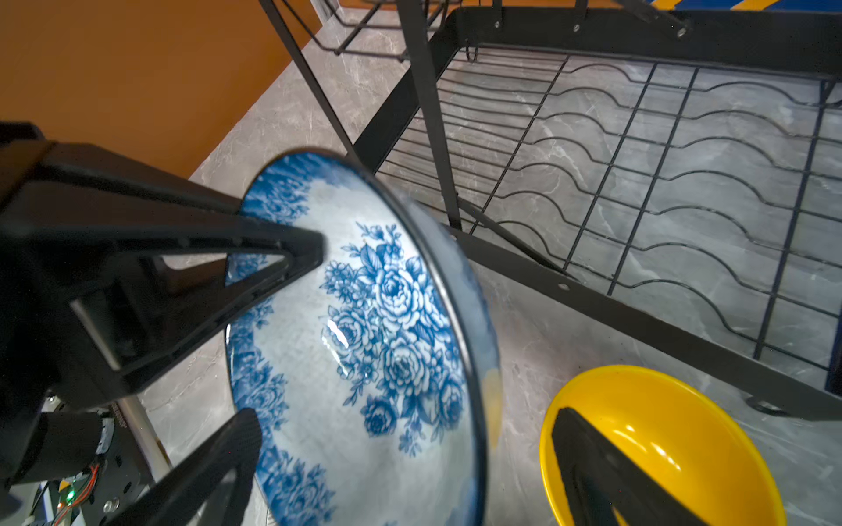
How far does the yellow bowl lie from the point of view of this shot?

about 18.3 cm

